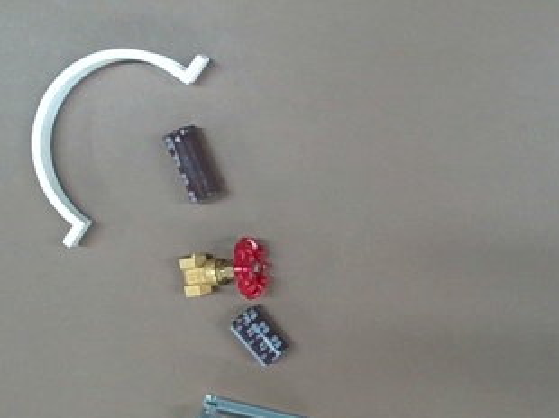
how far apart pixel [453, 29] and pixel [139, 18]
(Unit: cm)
26.5cm.
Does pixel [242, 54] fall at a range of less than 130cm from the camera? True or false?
True.
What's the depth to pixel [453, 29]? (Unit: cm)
59.0cm.
